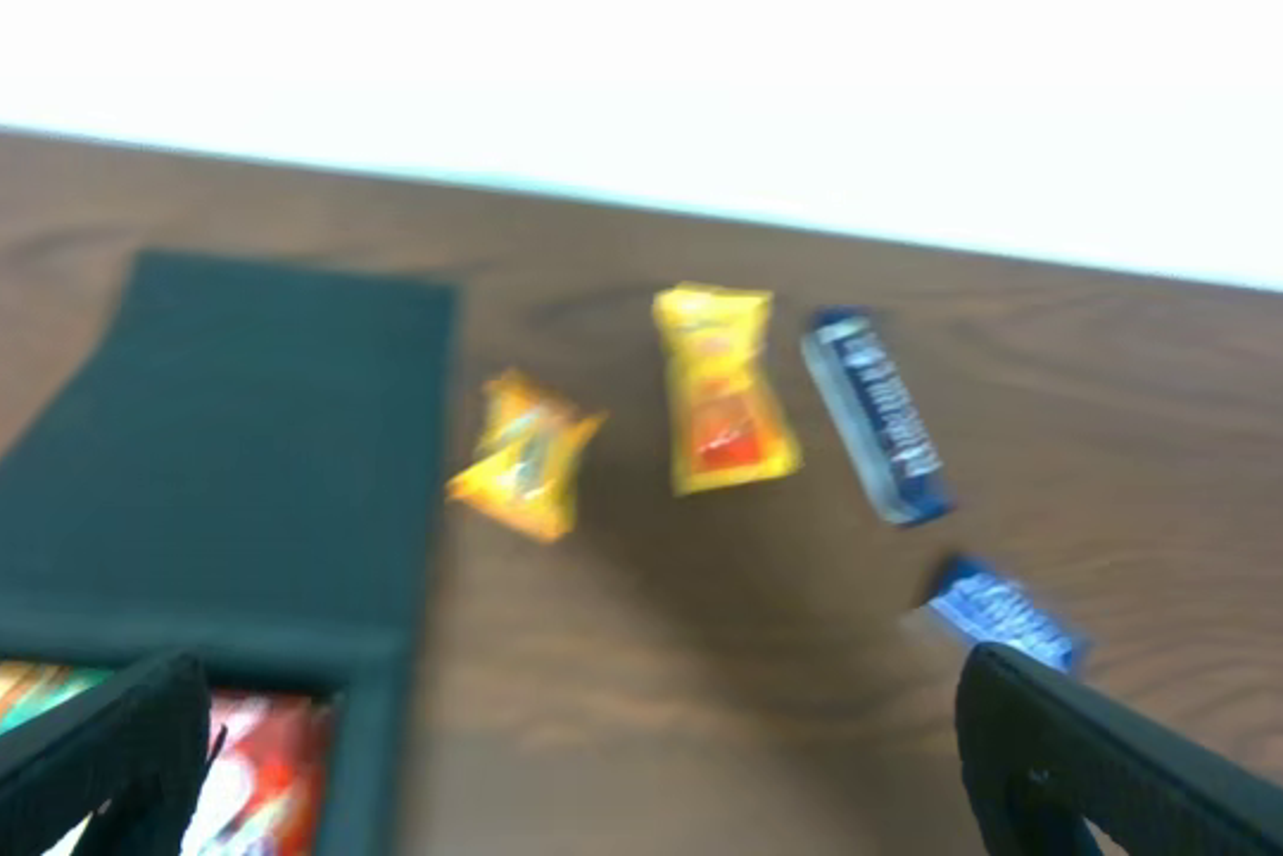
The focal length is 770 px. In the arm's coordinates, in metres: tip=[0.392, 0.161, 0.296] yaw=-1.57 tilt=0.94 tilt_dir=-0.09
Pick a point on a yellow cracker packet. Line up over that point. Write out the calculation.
Yellow cracker packet: at (512, 486)
Where the gripper would land: (487, 814)
Offset right in the picture ≈ 0.003 m
Offset up in the picture ≈ 0.158 m
Picture right, in the arm's axes = (cos(yaw), sin(yaw)) = (cos(-1.57), sin(-1.57)) = (0.001, -1.000)
Picture up, in the arm's axes = (-sin(yaw), cos(yaw)) = (1.000, 0.001)
Move = offset right * picture right + offset up * picture up = 0.003 * (0.001, -1.000) + 0.158 * (1.000, 0.001) = (0.158, -0.003) m
Target = tip + move = (0.392, 0.161) + (0.158, -0.003) = (0.550, 0.158) m
Distance to move = sqrt(0.158^2 + (-0.003)^2) = 0.158 m
Already lined up (within 0.02 m)? 0.158 >= 0.02, so no
